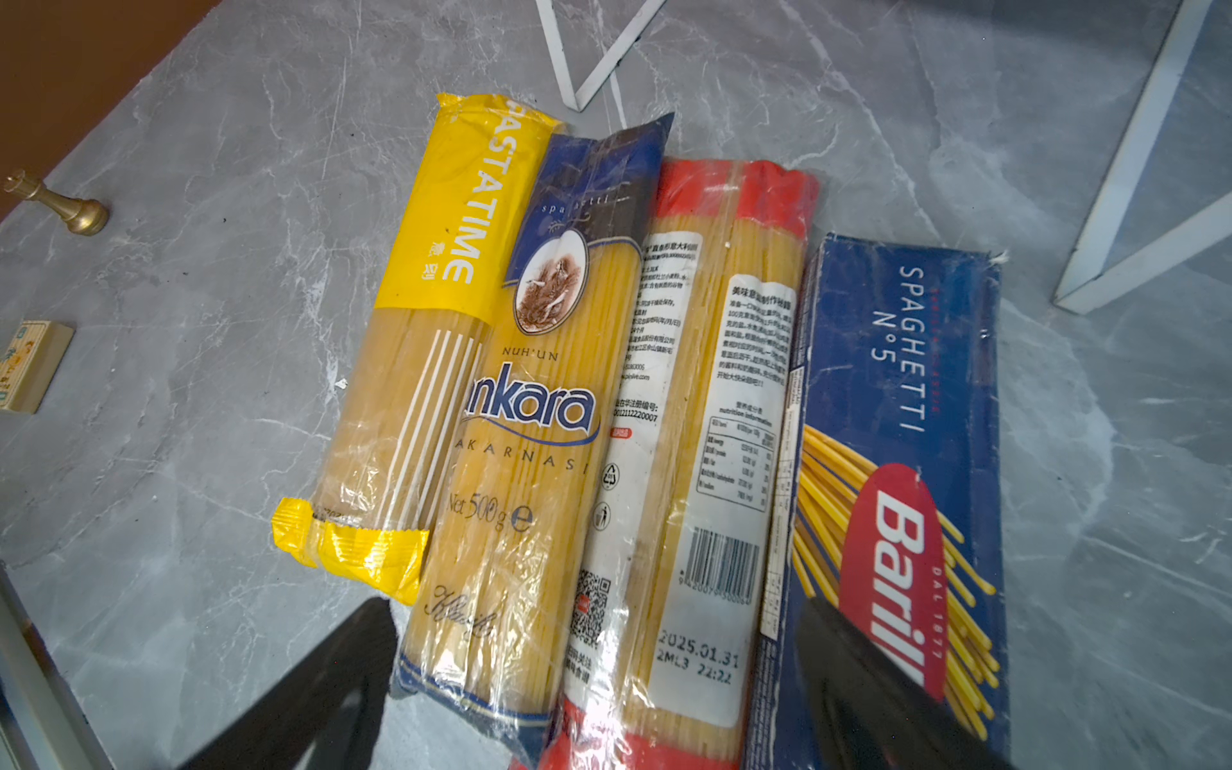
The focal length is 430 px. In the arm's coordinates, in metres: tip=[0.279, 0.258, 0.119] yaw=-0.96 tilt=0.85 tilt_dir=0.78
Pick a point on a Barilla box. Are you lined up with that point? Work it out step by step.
Barilla box: at (887, 490)
Where the gripper would land if lowered straight down: (634, 589)
Offset right in the image ~ 0.090 m
Offset up in the image ~ 0.030 m
Image right, in the arm's axes = (cos(yaw), sin(yaw)) = (cos(-0.96), sin(-0.96)) = (0.574, -0.819)
Image up, in the arm's axes = (-sin(yaw), cos(yaw)) = (0.819, 0.574)
Move = offset right * image right + offset up * image up = 0.090 * (0.574, -0.819) + 0.030 * (0.819, 0.574) = (0.076, -0.056) m
Target = tip + move = (0.279, 0.258) + (0.076, -0.056) = (0.355, 0.202) m
Length of the move = sqrt(0.076**2 + (-0.056)**2) = 0.094 m
Lined up (within 0.02 m)? 0.094 >= 0.02, so no
